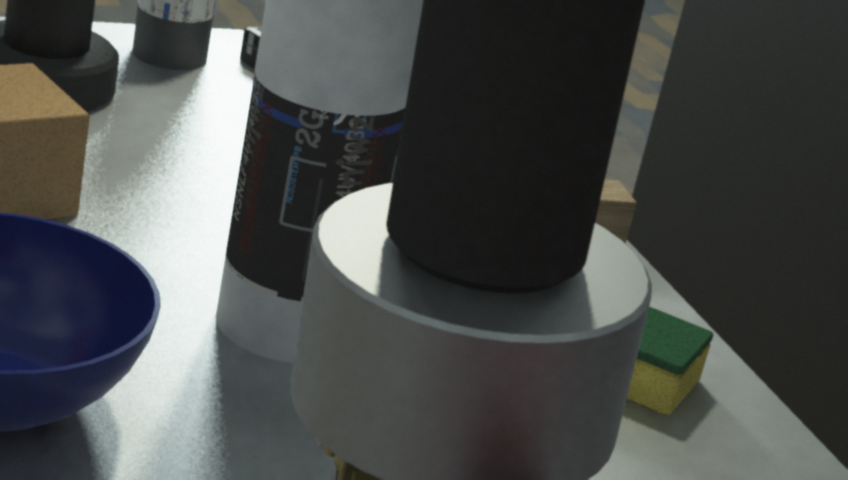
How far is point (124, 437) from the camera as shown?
88.0 centimetres

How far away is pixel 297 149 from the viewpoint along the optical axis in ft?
3.03

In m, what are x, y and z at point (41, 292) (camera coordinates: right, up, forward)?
(-0.210, -0.029, 0.943)

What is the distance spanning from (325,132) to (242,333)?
0.450 ft

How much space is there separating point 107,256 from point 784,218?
2.371 ft

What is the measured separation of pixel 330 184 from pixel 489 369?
0.61m

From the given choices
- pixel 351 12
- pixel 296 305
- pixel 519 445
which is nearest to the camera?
pixel 519 445

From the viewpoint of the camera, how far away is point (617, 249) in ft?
1.21

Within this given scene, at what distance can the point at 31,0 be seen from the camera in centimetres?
120.6

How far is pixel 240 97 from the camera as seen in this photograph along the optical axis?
1.32 m

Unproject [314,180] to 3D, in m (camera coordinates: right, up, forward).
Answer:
(-0.059, 0.032, 0.930)

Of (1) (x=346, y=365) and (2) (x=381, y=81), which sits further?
(2) (x=381, y=81)

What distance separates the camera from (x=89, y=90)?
122.9cm

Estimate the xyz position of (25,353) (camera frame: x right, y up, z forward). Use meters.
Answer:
(-0.214, -0.061, 0.925)

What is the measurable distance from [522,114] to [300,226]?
0.63m

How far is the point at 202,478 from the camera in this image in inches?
33.91

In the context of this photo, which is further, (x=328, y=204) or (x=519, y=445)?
(x=328, y=204)

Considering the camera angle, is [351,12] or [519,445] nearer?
[519,445]

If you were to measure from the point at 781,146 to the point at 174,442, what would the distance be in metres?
0.76

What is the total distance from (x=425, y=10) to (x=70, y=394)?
537 millimetres

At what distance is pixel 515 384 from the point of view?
1.085ft

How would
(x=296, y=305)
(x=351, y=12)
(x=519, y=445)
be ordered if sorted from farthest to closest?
(x=296, y=305) → (x=351, y=12) → (x=519, y=445)

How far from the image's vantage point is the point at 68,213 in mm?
1086
